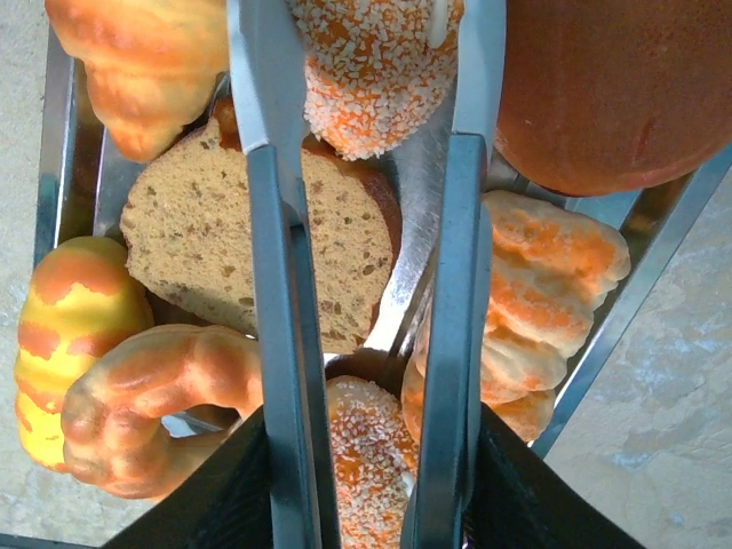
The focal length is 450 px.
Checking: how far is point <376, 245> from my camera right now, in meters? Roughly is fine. 0.17 m
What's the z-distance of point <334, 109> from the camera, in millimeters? 142 mm
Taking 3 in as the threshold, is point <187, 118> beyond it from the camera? Yes
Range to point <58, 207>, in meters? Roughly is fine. 0.20 m
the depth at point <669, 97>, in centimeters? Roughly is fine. 13 cm
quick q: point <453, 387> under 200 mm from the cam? Yes
